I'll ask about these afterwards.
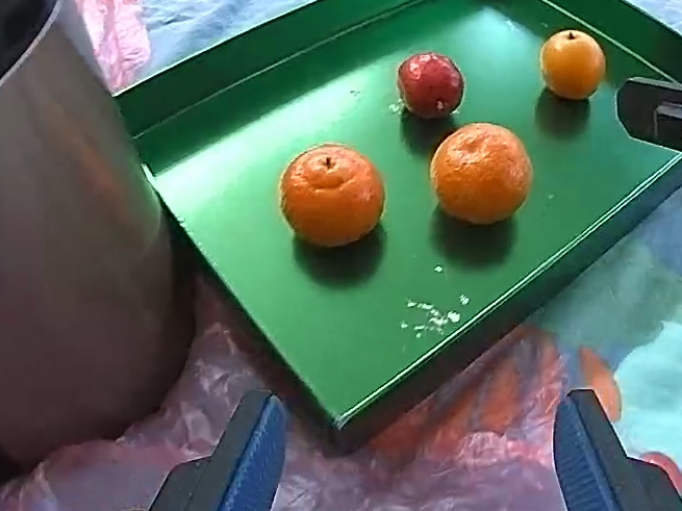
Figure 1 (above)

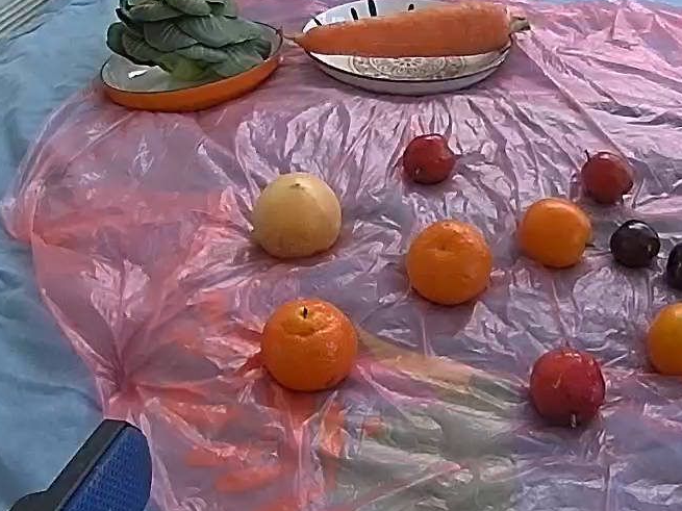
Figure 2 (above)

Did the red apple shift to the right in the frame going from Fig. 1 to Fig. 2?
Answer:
yes
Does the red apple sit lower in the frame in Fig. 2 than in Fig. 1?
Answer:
yes
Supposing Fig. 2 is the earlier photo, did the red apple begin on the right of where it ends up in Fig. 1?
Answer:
yes
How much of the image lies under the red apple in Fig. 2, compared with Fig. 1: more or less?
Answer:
less
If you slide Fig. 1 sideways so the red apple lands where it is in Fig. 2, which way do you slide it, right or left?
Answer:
right
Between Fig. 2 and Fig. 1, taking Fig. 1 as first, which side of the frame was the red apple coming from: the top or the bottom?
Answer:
the top
